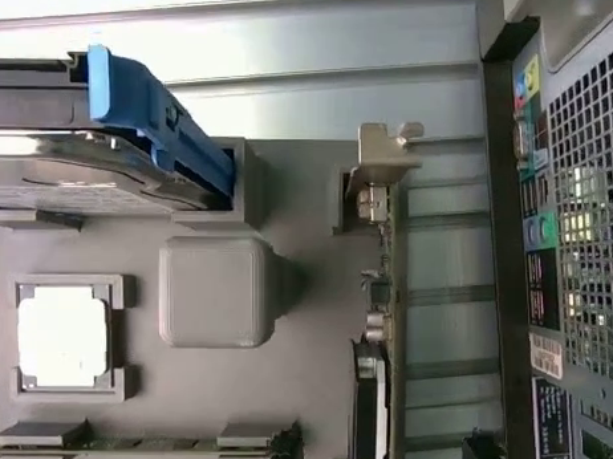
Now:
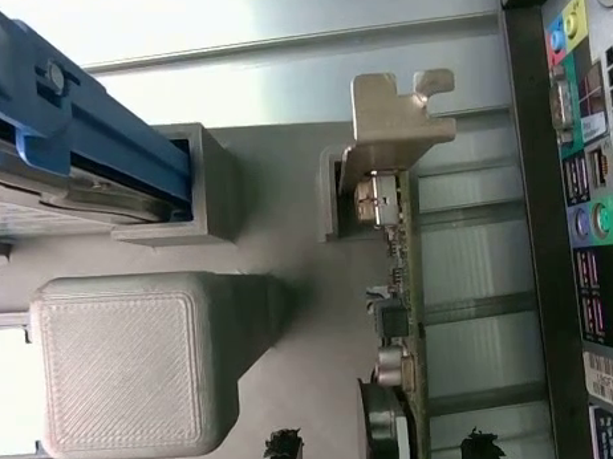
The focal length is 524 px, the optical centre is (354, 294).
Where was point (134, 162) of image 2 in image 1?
[202, 165]
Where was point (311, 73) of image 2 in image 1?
[328, 100]
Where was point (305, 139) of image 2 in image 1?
[321, 153]
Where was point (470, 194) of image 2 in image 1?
[448, 204]
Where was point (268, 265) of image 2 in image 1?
[284, 251]
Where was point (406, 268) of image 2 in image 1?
[390, 254]
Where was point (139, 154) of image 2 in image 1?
[206, 160]
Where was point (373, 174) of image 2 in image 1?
[371, 184]
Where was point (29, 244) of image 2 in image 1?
[95, 222]
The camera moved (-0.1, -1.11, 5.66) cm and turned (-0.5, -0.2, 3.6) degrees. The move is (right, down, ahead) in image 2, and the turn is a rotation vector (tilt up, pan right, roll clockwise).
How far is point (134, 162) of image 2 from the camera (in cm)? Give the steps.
Same point in image 1: (202, 165)
Lens distortion: small
Without the rotation = (202, 165) rotated by (0.5, 0.2, -3.6) degrees = (196, 170)
Shift in x = 196 - 134 = 62 px
Pixels from centre = 196 - 354 = -158 px
Depth = (focal length · move right - pixels from centre · move ahead) / shift = (524 · (-0.1) - (-158) · 5.66) / 62 = (-52.4 - (-894.28)) / 62 = 841.88 / 62 = 13.6 cm
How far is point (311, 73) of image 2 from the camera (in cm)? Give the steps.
Same point in image 1: (328, 100)
Lens distortion: small
Without the rotation = (328, 100) rotated by (0.5, 0.2, -3.6) degrees = (317, 97)
Shift in y = 97 - 73 = 24 px
Pixels from centre = 97 - 294 = -197 px
Depth = (focal length · move down - pixels from centre · move ahead) / shift = (524 · (-1.11) - (-197) · 5.66) / 24 = (-581.64 - (-1115.02)) / 24 = 533.38 / 24 = 22.2 cm
